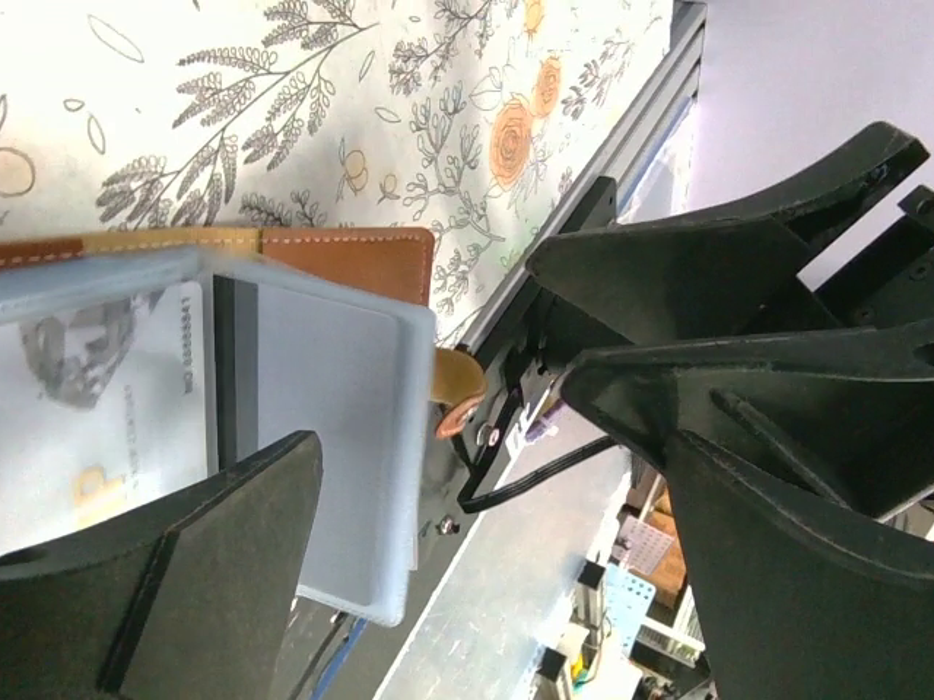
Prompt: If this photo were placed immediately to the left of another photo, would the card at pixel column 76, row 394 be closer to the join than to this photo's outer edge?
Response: no

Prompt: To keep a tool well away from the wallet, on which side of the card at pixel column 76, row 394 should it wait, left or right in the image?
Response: left

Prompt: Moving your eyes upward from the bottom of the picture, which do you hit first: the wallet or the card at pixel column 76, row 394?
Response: the card

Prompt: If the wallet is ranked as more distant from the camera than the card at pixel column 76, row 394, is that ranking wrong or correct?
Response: correct

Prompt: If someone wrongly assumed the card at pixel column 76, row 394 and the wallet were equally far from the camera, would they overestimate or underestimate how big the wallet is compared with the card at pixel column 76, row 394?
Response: underestimate

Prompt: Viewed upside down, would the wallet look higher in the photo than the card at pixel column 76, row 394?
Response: no

